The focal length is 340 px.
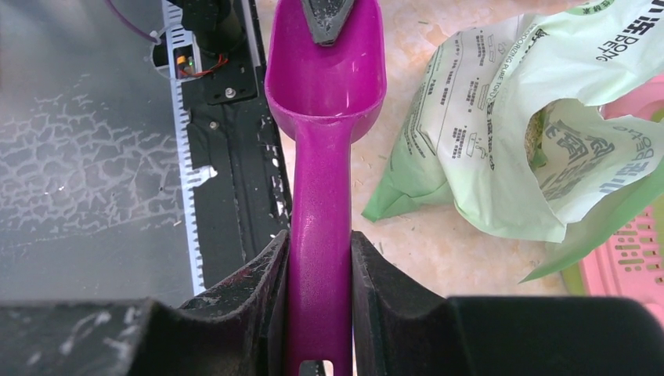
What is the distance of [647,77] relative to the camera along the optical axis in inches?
7.62

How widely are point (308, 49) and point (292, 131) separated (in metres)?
0.070

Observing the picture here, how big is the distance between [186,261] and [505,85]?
1.247 feet

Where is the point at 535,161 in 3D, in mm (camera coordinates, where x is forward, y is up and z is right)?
(341, 29, 206)

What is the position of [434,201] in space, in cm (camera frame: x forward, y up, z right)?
(36.4, -1.2, 11.0)

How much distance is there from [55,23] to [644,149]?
0.720 m

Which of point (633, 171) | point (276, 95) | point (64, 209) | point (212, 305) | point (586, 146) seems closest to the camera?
point (212, 305)

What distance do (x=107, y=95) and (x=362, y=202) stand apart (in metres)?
0.386

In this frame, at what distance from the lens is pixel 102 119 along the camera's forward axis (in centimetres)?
46.1

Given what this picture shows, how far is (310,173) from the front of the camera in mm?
129

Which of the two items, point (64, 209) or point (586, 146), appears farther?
point (64, 209)

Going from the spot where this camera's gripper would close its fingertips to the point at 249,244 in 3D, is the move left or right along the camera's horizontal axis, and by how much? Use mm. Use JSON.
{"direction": "left", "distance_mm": 97}

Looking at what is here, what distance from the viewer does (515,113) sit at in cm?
20.1

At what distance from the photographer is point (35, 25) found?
1.661ft

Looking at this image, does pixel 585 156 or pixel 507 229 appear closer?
pixel 507 229

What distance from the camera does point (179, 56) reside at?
0.482 metres

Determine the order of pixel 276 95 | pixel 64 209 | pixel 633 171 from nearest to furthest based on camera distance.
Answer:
pixel 276 95 < pixel 633 171 < pixel 64 209

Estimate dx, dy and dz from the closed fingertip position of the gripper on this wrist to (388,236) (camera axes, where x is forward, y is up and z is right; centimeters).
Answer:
(26.3, -3.6, 7.3)

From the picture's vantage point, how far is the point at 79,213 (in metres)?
0.429

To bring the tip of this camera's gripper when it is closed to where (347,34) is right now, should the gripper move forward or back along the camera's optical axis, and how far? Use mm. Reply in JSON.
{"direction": "forward", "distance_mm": 44}

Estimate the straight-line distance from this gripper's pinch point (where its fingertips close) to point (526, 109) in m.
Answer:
0.140

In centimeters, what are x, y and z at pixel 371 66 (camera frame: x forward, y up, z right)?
(17.7, 6.5, 2.1)

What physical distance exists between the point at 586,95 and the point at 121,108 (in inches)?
20.42

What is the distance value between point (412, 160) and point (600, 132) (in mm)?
153

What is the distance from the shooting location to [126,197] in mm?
432

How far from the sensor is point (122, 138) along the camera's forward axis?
453 mm

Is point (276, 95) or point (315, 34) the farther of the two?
point (315, 34)
